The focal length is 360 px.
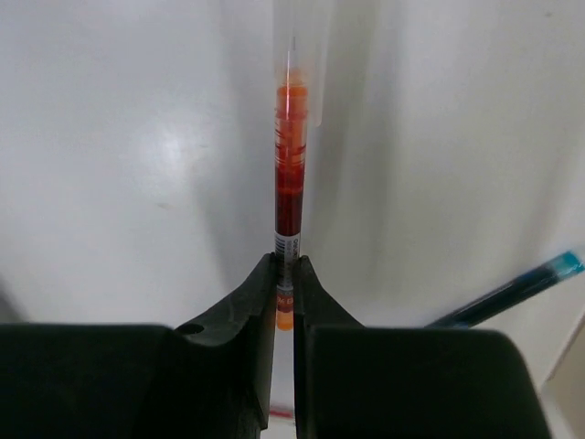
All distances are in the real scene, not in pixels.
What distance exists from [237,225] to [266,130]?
0.162ft

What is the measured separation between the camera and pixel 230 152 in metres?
0.15

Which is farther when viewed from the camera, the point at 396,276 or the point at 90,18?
the point at 396,276

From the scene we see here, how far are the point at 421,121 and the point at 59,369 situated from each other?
0.13 meters

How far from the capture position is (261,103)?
0.14 metres

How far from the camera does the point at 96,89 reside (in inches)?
5.36

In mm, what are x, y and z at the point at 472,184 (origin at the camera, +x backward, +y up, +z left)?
(-150, 14, -72)

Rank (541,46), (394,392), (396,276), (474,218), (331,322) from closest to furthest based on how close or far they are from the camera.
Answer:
(394,392)
(331,322)
(541,46)
(474,218)
(396,276)

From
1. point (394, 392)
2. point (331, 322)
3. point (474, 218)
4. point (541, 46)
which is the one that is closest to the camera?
point (394, 392)

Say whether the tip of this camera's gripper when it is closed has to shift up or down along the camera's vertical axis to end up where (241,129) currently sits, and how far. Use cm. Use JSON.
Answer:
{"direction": "up", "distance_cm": 5.4}

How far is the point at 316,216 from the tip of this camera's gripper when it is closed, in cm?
2.7

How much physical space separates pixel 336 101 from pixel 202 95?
5.1 centimetres

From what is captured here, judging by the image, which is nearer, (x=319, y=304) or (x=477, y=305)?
(x=319, y=304)

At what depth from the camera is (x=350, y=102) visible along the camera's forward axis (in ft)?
0.44

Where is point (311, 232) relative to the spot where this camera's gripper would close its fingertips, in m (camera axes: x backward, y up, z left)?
(-0.019, 0.012, -0.011)

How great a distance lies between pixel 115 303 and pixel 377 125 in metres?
0.17

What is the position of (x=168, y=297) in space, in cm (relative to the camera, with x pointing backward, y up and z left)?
(-19.9, -4.5, 7.3)

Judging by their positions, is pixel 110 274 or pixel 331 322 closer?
pixel 331 322

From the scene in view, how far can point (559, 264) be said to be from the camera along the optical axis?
0.548ft

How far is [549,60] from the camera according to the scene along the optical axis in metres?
0.12

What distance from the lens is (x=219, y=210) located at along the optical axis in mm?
164

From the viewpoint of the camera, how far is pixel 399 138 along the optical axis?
0.461ft

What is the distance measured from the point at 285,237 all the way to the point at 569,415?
0.672 ft

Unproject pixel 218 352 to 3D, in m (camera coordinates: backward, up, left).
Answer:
(-0.045, -0.017, 0.010)

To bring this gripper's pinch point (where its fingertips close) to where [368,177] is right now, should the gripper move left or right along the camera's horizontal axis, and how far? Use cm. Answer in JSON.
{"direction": "right", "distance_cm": 3.4}

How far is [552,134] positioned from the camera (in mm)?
136

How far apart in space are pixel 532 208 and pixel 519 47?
0.07 m
